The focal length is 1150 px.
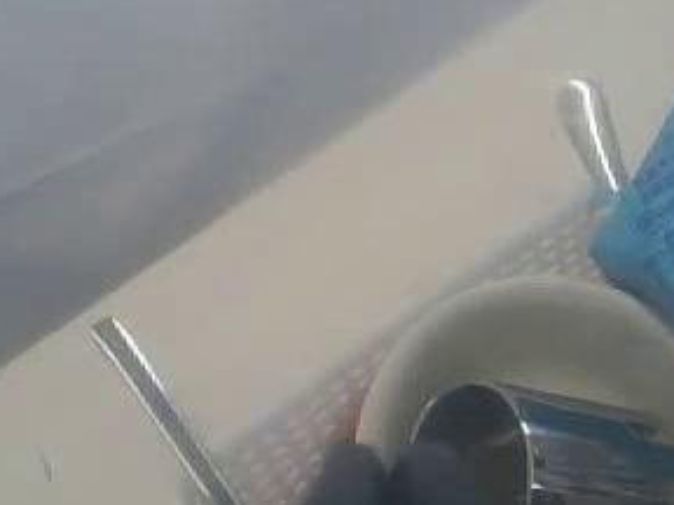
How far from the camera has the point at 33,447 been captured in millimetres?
558

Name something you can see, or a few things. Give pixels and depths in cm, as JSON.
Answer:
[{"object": "steel mug", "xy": [576, 478], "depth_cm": 33.8}]

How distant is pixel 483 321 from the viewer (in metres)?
0.38

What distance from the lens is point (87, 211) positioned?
2.390 ft

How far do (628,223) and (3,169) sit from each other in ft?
1.42

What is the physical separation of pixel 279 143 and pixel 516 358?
44.8cm

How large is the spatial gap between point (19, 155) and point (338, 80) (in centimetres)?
24.0

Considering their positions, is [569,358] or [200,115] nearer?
[569,358]

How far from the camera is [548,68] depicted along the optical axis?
63.5 cm

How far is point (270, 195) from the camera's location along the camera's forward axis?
24.47 inches

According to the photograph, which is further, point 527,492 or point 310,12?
point 310,12

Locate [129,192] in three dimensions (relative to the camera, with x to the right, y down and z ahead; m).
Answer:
(-0.131, -0.038, 0.741)

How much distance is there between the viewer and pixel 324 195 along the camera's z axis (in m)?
0.61

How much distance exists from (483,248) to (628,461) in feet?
0.71

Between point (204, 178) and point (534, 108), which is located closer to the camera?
point (534, 108)

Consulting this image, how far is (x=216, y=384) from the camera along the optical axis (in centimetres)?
53.9

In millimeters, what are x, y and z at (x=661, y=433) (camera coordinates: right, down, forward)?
(103, 58, 363)

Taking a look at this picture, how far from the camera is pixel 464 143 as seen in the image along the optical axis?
23.97 inches
